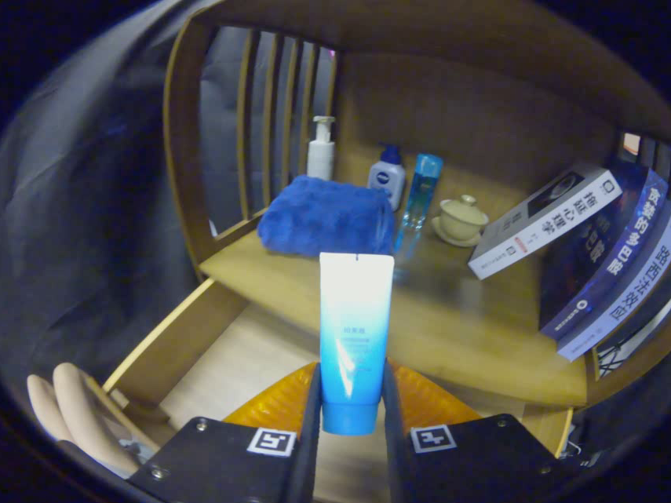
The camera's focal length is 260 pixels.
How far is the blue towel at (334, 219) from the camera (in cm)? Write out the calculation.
Actual size ~ 15.3 cm
Opposite edges: (267, 210), (393, 227)
Size in pixels = sqrt((393 - 267)**2 + (227 - 210)**2) = 127 px
Depth = focal length * actual size / size in pixels = 260 * 15.3 / 127 = 31.3 cm
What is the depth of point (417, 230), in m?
0.41
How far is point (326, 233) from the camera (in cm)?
28.7
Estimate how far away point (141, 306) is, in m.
0.56
